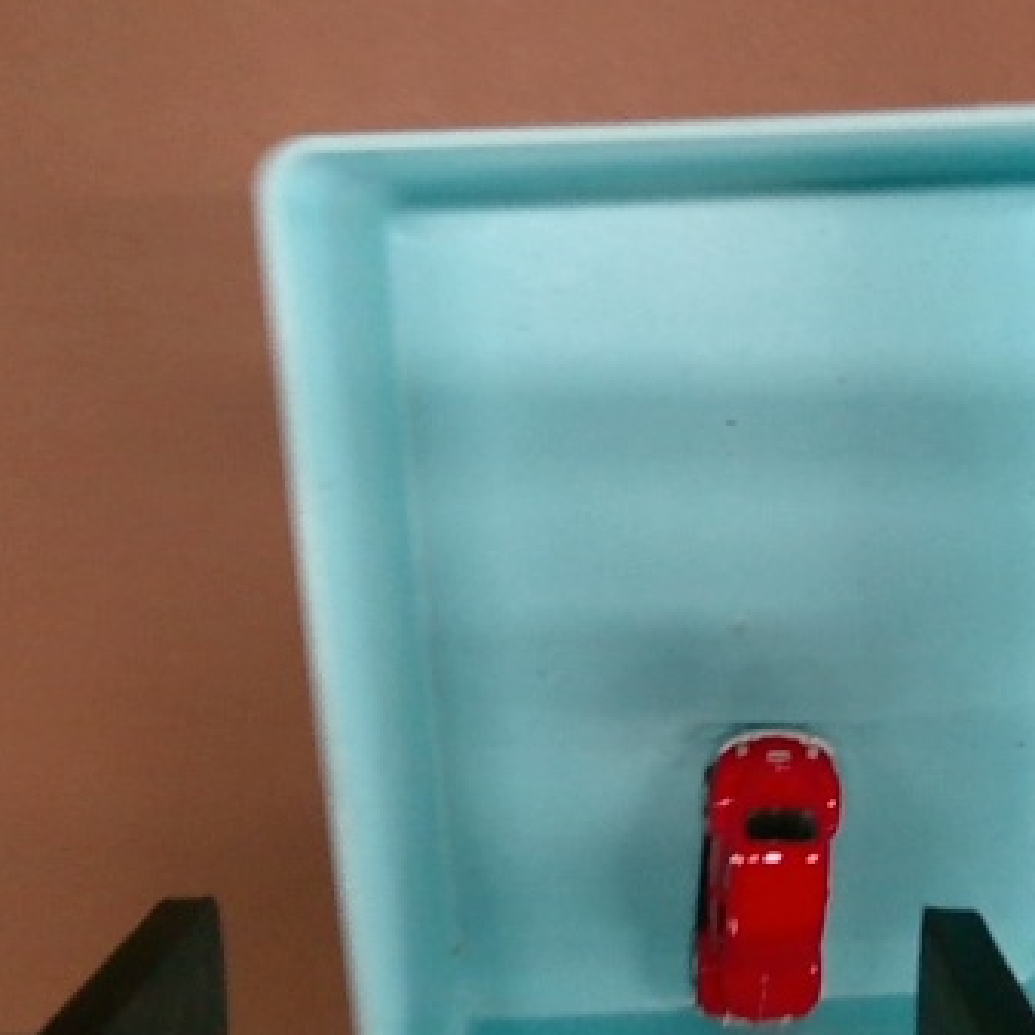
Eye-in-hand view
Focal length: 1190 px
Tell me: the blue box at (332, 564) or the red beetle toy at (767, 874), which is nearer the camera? The blue box.
